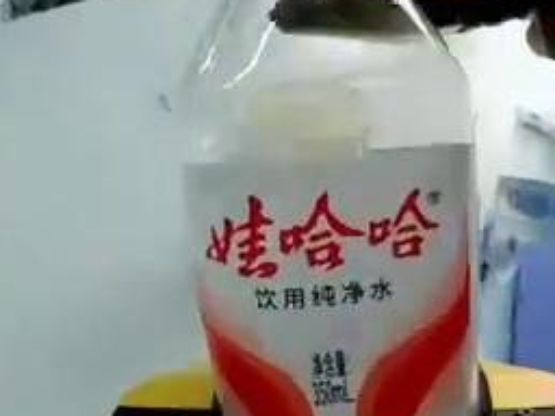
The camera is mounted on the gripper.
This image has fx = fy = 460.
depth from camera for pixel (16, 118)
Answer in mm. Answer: about 414 millimetres
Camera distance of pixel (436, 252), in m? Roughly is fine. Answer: about 0.07 metres
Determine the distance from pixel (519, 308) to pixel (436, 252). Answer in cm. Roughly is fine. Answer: about 17 centimetres
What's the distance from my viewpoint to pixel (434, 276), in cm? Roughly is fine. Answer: about 7 centimetres
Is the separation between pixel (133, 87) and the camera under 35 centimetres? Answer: no
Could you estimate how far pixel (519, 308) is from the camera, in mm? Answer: about 206 millimetres
